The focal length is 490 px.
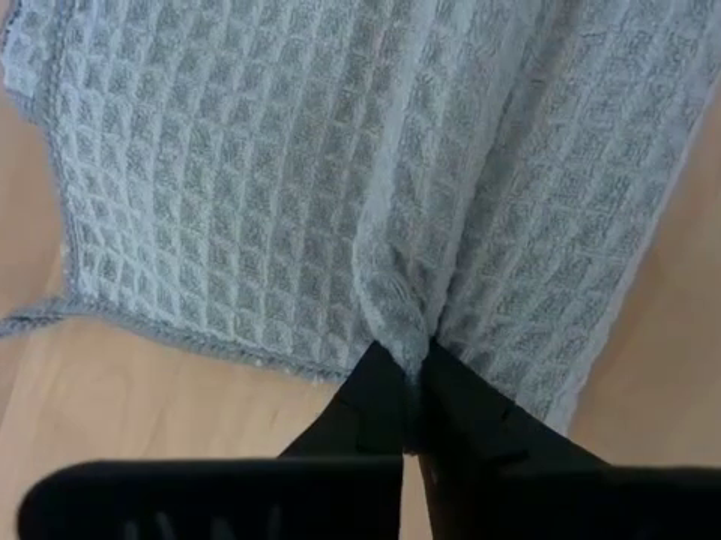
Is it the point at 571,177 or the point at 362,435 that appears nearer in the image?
the point at 362,435

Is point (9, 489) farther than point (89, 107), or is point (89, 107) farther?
point (9, 489)

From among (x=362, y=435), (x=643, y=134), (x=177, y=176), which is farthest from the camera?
(x=177, y=176)

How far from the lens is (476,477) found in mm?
56

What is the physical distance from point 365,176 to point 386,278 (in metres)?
0.025

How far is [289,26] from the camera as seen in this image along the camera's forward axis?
0.111 metres

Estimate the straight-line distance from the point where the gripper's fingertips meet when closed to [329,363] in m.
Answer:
0.020

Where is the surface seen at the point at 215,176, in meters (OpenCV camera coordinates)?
(-0.035, -0.023, 0.117)

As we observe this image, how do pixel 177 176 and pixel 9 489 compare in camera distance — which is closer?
pixel 177 176

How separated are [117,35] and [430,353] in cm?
10.5

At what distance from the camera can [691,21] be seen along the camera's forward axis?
0.312 ft

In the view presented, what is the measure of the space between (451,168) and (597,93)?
3.2cm

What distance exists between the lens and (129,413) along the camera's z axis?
0.141m

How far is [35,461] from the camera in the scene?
15.1cm

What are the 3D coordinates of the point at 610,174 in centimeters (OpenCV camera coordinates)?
(5.1, -1.9, 9.9)

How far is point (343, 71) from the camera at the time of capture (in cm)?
11.0

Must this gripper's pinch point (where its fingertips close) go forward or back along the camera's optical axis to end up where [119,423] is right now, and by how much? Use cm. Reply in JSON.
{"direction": "forward", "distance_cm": 3.3}

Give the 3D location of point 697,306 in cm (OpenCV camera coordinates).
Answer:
(7.5, 0.8, 10.8)

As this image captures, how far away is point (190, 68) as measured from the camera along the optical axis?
11.5cm

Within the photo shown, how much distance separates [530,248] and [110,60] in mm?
108

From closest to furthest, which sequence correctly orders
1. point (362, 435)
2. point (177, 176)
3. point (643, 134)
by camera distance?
point (362, 435) → point (643, 134) → point (177, 176)

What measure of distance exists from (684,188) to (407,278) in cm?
6.3

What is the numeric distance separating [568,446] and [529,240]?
0.052 m

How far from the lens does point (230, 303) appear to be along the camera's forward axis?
123 millimetres

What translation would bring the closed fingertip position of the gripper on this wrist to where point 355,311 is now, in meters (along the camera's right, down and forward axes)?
(-0.011, -0.010, 0.006)

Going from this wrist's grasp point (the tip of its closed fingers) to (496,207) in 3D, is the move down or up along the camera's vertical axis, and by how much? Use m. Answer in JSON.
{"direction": "up", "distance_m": 0.033}

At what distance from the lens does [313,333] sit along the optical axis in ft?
0.394
